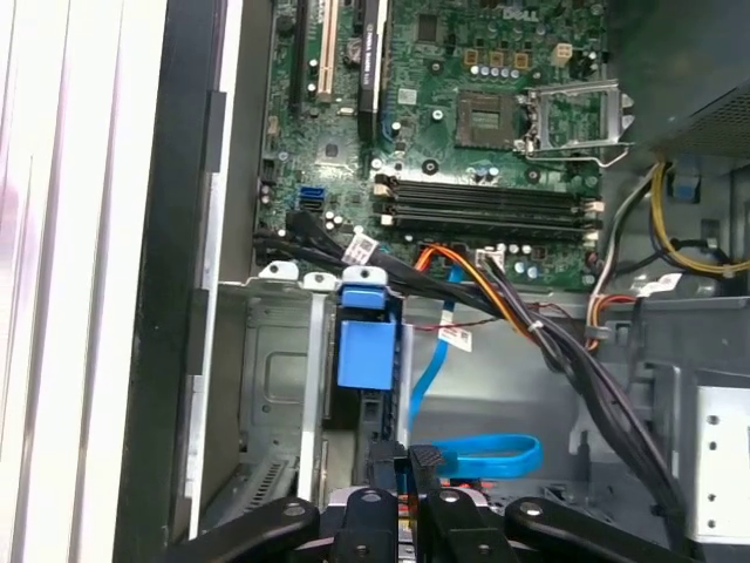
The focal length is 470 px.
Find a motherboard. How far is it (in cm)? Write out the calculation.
Pixel: (417, 112)
Opposite edges: (268, 116), (591, 147)
Apparent size = sqrt((591 - 268)^2 + (147 - 116)^2) = 324 px
Actual size: about 22.7 cm
Depth = focal length * actual size / apparent size = 470 * 22.7 / 324 = 32.9 cm
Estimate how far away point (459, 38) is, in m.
0.34
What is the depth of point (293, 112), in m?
0.33
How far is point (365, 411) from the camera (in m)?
0.19
